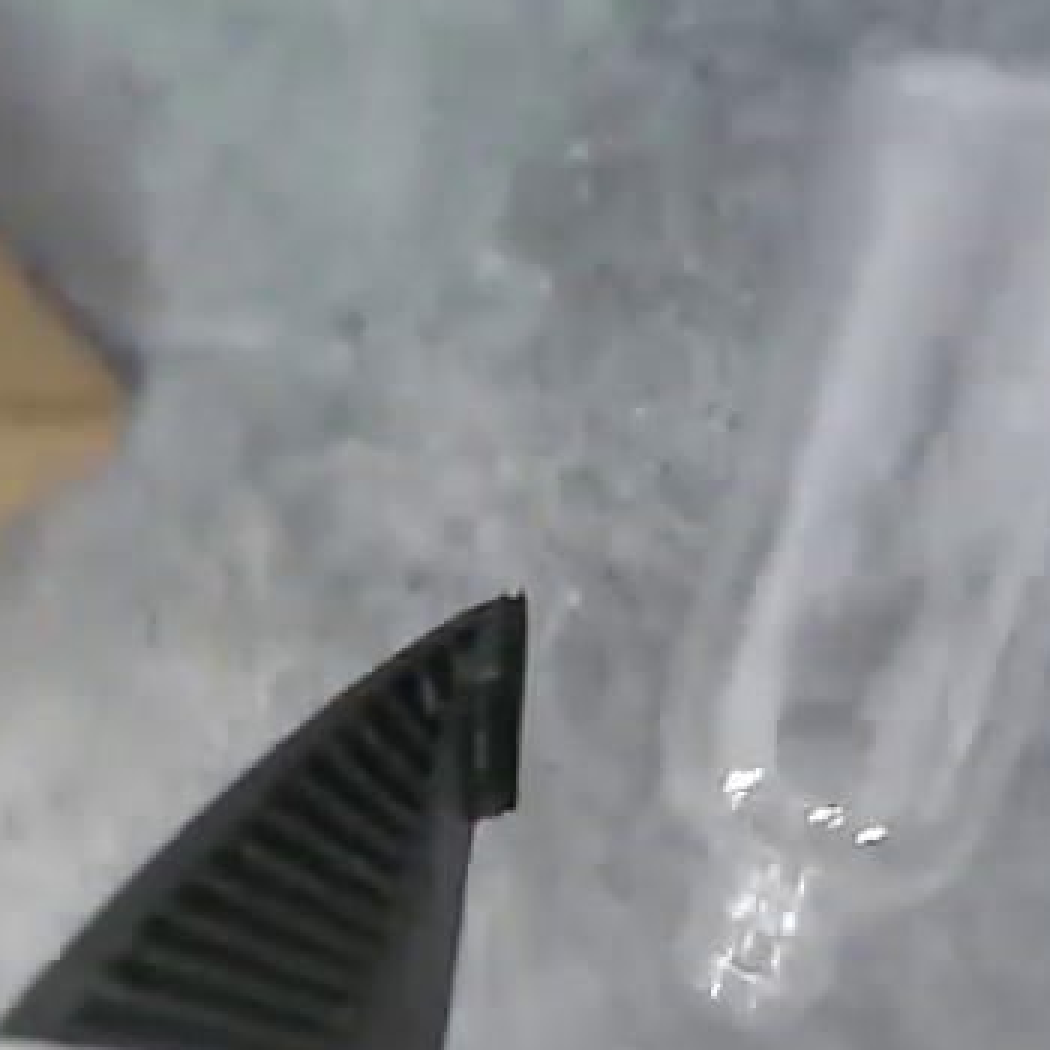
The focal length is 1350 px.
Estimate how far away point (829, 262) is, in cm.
18.4
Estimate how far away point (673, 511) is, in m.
0.19
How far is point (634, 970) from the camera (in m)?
0.19
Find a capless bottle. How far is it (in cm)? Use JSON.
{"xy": [991, 316], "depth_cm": 18.2}
